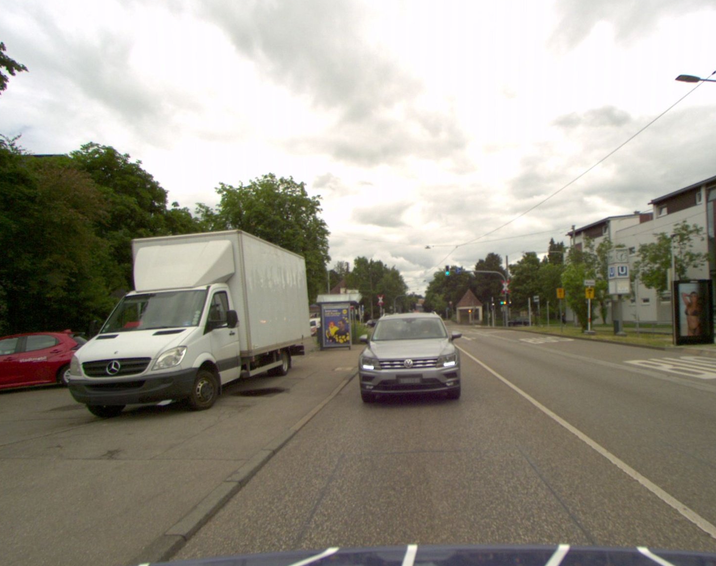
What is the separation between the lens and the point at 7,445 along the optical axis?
22.8ft

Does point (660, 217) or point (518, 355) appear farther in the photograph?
point (660, 217)

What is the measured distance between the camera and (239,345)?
9492mm

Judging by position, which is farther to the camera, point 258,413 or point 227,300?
point 227,300

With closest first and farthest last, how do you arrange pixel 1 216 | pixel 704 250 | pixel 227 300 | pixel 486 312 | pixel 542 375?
pixel 227 300
pixel 542 375
pixel 1 216
pixel 704 250
pixel 486 312

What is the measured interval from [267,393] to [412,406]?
3805 millimetres

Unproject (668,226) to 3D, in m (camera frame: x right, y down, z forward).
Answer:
(26.32, -4.83, 35.46)

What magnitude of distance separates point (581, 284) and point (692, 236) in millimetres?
16066

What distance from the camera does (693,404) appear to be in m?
7.19

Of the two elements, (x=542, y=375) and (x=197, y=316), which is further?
(x=542, y=375)

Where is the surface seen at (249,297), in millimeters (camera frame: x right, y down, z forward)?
(-2213, 338, 9808)

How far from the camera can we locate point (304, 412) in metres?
8.04

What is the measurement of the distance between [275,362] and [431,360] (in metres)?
4.97

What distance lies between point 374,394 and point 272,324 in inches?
173

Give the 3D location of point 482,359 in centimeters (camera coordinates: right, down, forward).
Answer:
(462, 282, 1588)

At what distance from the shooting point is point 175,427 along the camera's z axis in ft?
24.0

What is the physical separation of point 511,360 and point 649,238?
106 feet

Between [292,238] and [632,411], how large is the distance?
1637 inches

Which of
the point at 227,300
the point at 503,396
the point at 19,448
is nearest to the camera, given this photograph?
the point at 19,448

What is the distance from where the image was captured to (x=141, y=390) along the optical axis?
7070 millimetres

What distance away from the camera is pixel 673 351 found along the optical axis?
13885 mm

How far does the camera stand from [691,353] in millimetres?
12953

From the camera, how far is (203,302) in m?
9.64
